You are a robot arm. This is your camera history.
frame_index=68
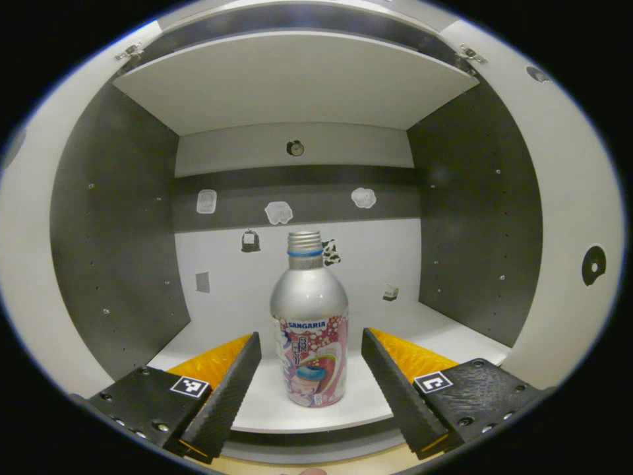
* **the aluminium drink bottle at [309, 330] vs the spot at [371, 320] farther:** spot at [371, 320]
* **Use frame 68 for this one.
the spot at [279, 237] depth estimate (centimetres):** 36.1
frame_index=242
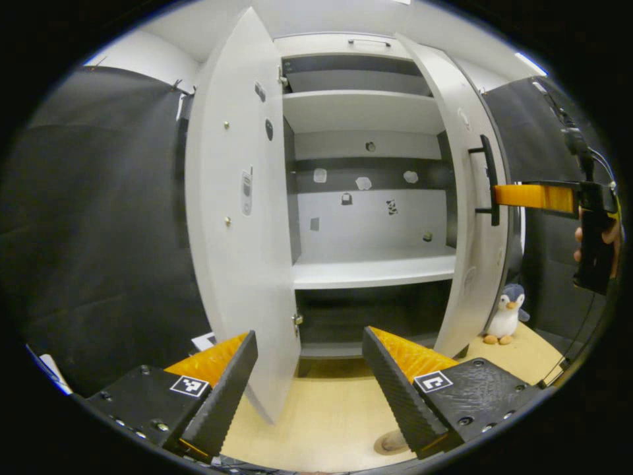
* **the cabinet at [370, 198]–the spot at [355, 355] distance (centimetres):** 49.2
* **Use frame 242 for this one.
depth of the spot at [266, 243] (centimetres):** 25.0
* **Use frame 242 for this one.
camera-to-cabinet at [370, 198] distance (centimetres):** 62.0
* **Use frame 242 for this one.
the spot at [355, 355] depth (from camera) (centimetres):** 37.5
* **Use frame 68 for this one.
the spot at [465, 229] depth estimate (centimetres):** 27.4
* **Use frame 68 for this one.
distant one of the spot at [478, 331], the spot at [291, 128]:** spot at [291, 128]
